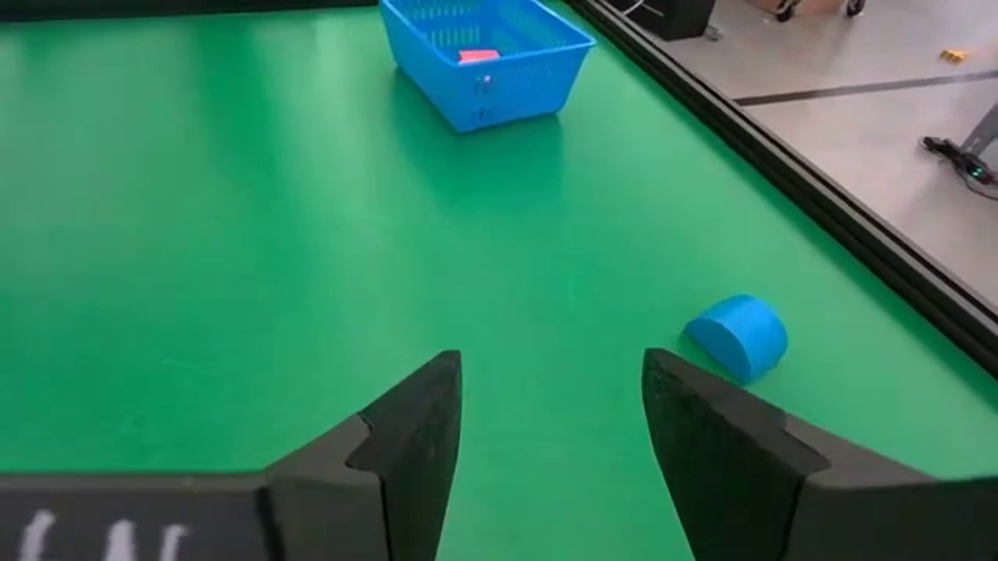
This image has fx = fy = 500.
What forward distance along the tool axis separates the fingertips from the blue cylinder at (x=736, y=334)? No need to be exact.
11 cm
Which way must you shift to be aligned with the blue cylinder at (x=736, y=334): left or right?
right
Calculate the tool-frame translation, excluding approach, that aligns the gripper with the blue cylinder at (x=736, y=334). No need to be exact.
right 10 cm, then down 5 cm
